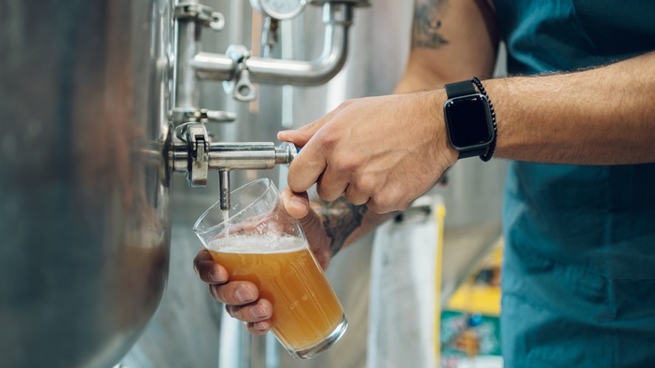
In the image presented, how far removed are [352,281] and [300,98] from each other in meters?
0.34

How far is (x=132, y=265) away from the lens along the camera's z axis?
503mm

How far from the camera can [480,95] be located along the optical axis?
2.13 ft

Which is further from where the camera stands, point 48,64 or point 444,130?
point 444,130

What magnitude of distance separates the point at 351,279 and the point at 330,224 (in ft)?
1.40

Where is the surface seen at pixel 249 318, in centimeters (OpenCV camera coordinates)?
(-7, 13, 66)

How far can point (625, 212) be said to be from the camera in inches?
30.7

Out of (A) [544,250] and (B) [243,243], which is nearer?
(B) [243,243]

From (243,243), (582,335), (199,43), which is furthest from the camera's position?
(199,43)

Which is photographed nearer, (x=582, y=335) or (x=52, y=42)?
(x=52, y=42)

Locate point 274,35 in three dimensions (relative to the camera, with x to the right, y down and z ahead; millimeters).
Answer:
(-78, -221, 1065)

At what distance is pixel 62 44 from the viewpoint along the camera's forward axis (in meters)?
0.42

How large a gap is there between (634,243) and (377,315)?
1.84 ft

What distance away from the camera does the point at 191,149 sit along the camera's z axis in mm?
583

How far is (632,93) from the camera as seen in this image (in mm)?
646

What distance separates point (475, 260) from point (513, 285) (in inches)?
30.7

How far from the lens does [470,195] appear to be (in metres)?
1.53

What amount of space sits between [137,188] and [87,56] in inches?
4.1

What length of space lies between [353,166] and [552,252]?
1.13 feet

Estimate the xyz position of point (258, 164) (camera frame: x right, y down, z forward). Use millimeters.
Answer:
(-58, -16, 602)

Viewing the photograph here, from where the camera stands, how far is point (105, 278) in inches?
18.6

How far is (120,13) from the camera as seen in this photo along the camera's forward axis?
0.47 m

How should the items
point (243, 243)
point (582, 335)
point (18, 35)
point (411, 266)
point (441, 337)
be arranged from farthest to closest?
point (441, 337) → point (411, 266) → point (582, 335) → point (243, 243) → point (18, 35)
